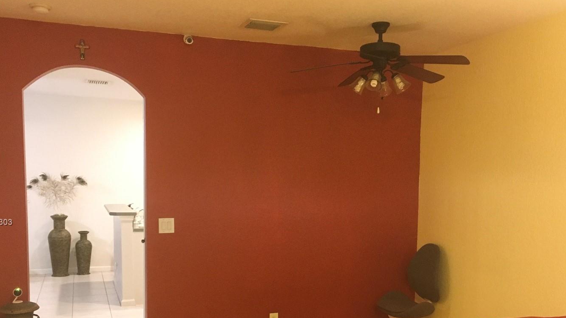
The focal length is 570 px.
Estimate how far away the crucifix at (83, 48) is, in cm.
439.3
